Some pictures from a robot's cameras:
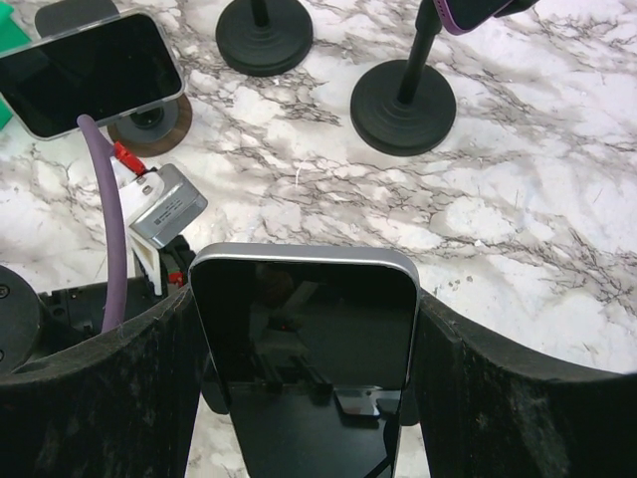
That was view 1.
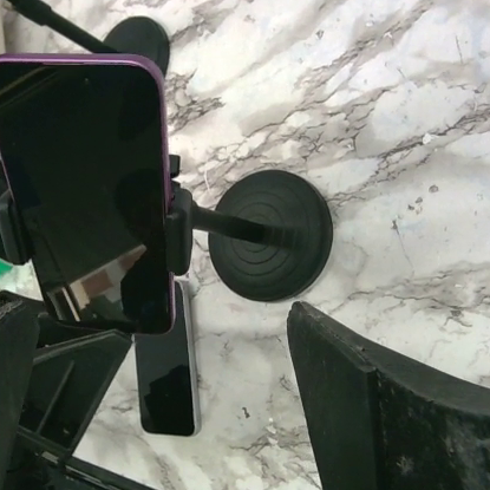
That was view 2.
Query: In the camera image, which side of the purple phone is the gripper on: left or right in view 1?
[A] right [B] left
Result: B
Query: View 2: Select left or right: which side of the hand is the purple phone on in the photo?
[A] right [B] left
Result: B
